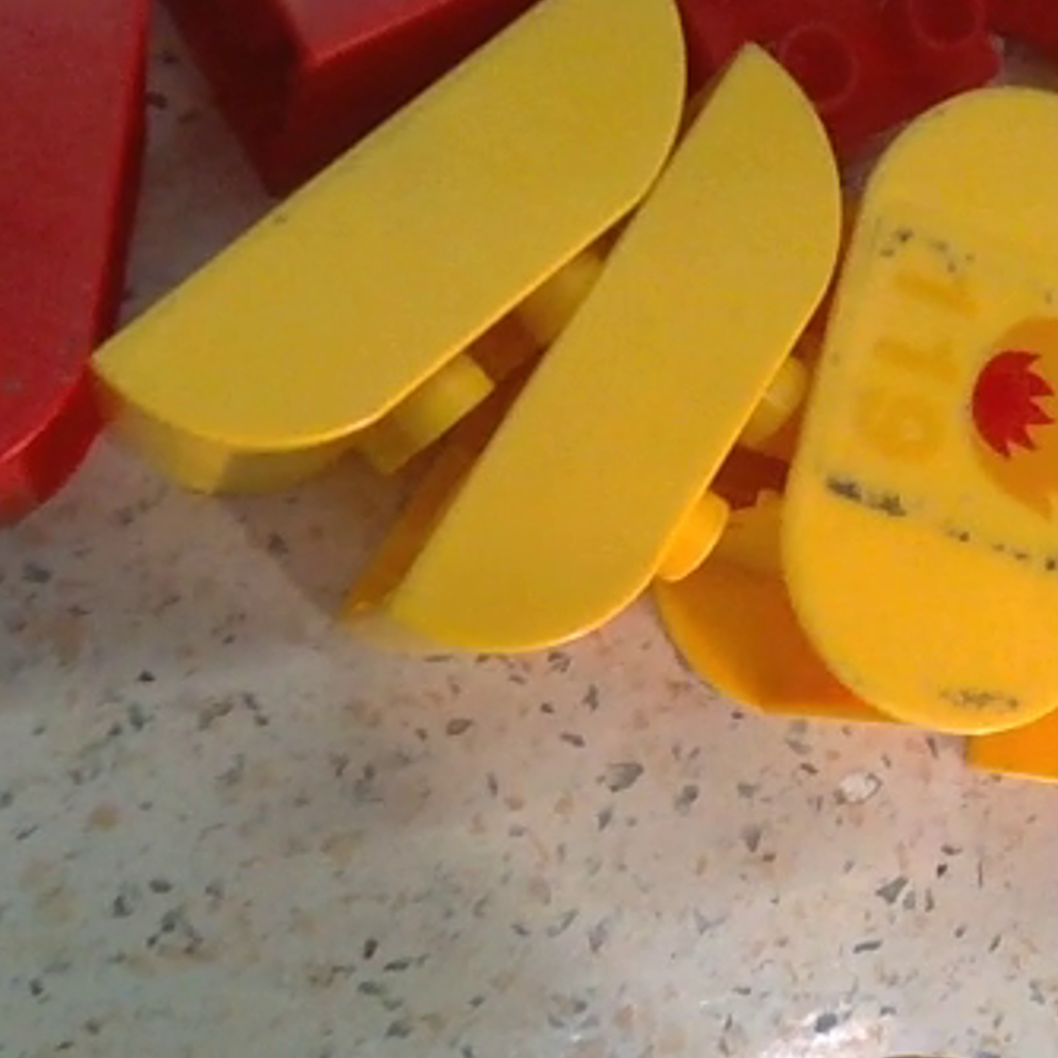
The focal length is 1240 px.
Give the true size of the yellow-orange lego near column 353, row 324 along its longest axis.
5.9 cm.
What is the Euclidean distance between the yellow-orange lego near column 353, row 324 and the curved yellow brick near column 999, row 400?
6.3 cm.
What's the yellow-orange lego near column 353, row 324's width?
2.3 cm.
